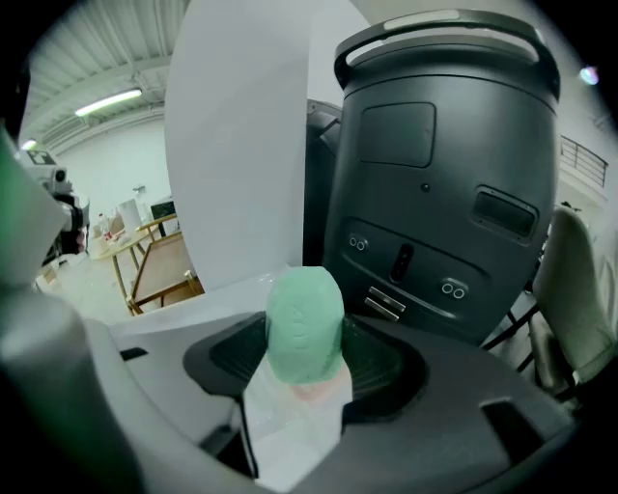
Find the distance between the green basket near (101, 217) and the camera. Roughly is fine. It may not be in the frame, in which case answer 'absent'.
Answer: absent
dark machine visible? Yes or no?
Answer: Yes.
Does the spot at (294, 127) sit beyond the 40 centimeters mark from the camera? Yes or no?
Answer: No.
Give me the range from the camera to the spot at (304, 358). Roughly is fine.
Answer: About 8 centimeters.
